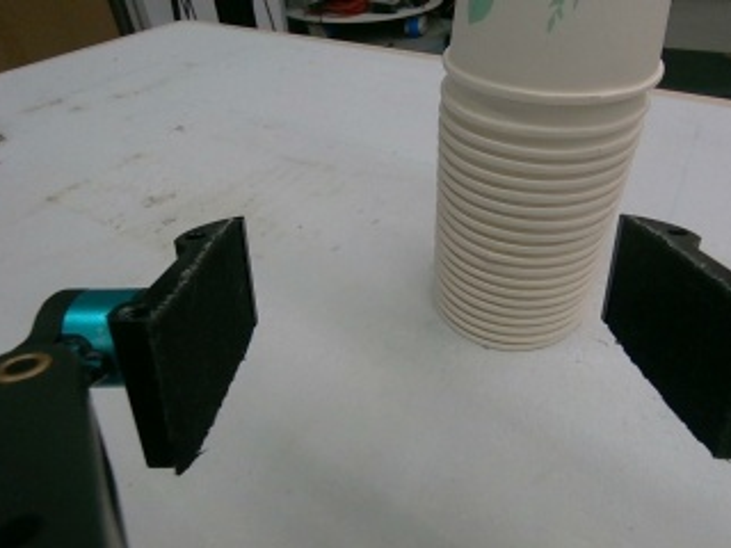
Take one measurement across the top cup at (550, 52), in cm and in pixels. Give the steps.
True size ≈ 6.5 cm
Opposite edges: (446, 52), (659, 52)
Apparent size = 659 − 446 = 213 px
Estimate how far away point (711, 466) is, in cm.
17.1
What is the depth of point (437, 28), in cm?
295.2
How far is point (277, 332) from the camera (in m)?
0.228
